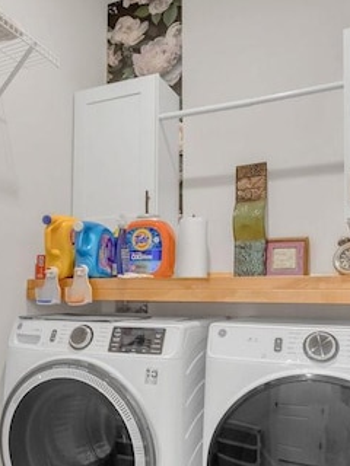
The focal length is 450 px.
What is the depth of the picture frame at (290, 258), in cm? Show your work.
Edges: (266, 256), (309, 256)
True span: about 19.1 cm
Span in the image = 309 - 266 = 43 px
Depth = focal length * true span / span in the image = 450 * 19.1 / 43 = 199.9 cm
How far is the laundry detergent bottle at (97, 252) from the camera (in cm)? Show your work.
Edges: (95, 221), (95, 278)
True span: about 24.2 cm
Span in the image = 278 - 221 = 57 px
Depth = focal length * true span / span in the image = 450 * 24.2 / 57 = 191.1 cm
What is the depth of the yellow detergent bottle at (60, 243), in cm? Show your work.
Edges: (64, 215), (59, 278)
True span: about 27.5 cm
Span in the image = sqrt((64 - 59)^2 + (278 - 215)^2) = 63 px
Depth = focal length * true span / span in the image = 450 * 27.5 / 63 = 196.4 cm
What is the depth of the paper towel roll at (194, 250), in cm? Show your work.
Edges: (192, 215), (192, 278)
True span: about 26.0 cm
Span in the image = 278 - 215 = 63 px
Depth = focal length * true span / span in the image = 450 * 26.0 / 63 = 185.7 cm
